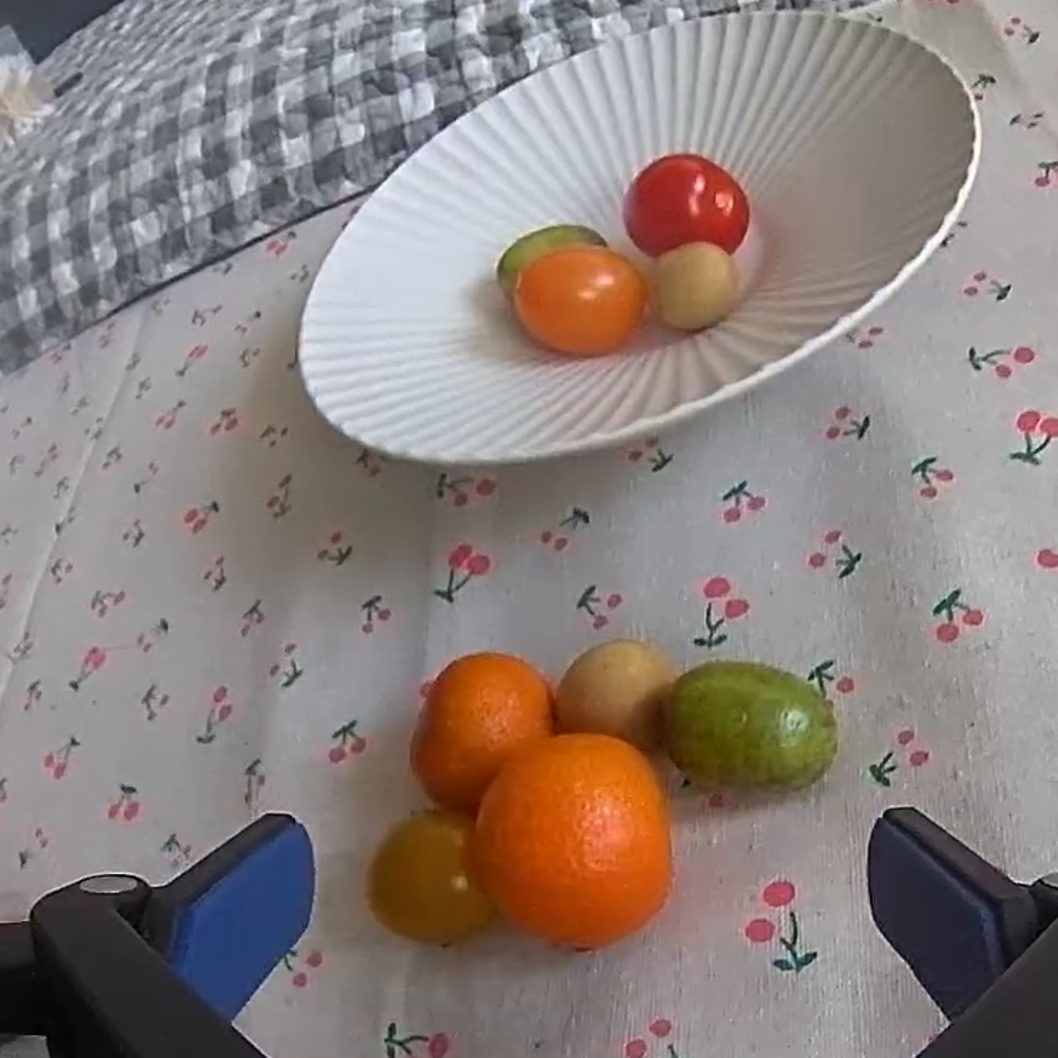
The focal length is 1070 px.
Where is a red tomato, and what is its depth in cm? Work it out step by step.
Position in the image: (682, 201)
Edges: (626, 204), (747, 202)
Apparent size = √((747 − 626)² + (204 − 202)²) = 121 px
Actual size ≈ 3.6 cm
Distance = focal length × actual size / apparent size = 1070 × 3.6 / 121 = 31.8 cm
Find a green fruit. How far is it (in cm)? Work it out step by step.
Position in the image: (737, 722)
Edges: (666, 726), (836, 726)
Apparent size = 836 − 666 = 170 px
Actual size ≈ 3.3 cm
Distance = focal length × actual size / apparent size = 1070 × 3.3 / 170 = 20.8 cm
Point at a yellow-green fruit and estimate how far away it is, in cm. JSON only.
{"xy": [619, 683], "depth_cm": 21.9}
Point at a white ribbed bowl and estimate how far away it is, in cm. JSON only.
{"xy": [849, 136], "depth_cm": 30.2}
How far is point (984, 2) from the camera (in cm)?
33.1
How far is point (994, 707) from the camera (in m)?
0.200
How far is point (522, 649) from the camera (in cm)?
26.4
